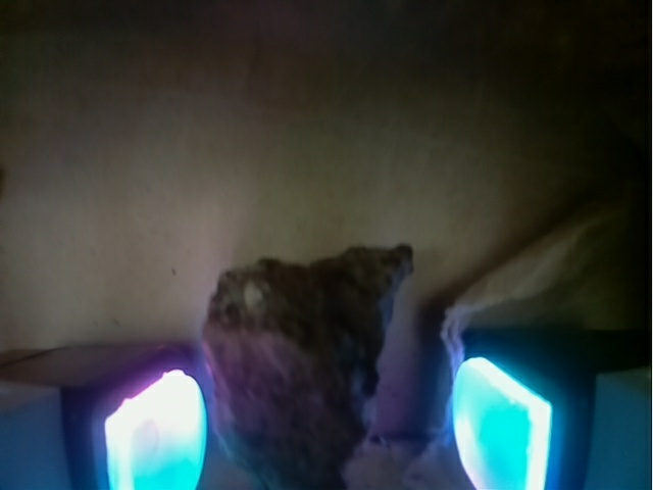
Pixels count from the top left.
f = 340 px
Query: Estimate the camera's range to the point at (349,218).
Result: ~7.8 centimetres
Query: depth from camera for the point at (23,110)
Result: ~7.3 centimetres
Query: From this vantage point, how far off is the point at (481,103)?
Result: ~7.9 centimetres
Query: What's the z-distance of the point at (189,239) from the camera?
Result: ~7.7 centimetres
